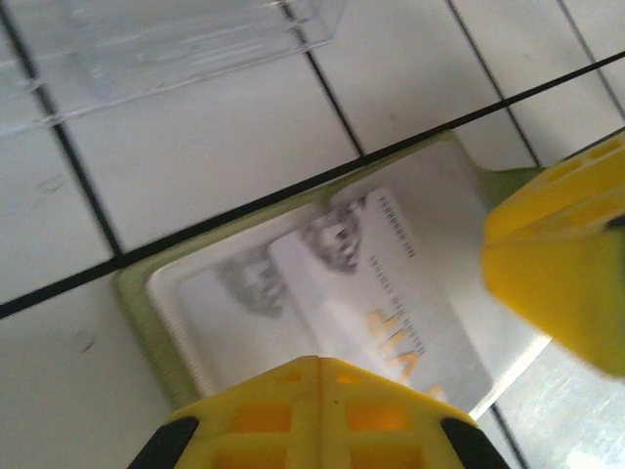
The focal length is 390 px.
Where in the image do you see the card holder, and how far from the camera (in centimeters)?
(138, 294), 11.7 centimeters

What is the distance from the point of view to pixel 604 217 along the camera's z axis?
0.08m

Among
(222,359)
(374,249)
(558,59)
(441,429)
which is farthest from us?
(558,59)

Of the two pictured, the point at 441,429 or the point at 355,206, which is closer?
the point at 441,429

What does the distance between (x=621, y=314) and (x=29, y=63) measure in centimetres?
17.0

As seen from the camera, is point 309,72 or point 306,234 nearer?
point 306,234

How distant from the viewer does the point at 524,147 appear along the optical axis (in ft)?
0.66

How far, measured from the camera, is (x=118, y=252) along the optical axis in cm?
11.9

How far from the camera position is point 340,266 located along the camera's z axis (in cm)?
13.6

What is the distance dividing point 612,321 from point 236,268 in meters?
0.10

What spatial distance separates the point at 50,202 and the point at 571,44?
296mm

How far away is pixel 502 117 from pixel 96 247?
0.20 metres

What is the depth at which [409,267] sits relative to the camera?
0.15 meters

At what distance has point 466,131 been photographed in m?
0.19

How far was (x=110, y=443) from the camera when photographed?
107 mm

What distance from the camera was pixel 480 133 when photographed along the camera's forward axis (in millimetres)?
192

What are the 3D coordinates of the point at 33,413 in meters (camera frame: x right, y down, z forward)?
(-0.074, 0.047, 0.102)

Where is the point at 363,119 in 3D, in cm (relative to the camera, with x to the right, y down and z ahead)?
(2.3, -5.0, 16.6)
